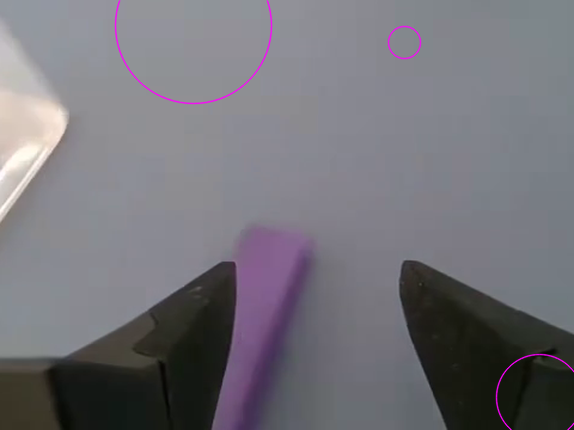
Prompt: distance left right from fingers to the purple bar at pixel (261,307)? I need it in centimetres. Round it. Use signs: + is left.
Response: +2

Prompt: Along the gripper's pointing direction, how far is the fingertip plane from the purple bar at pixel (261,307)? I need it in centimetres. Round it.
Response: 2

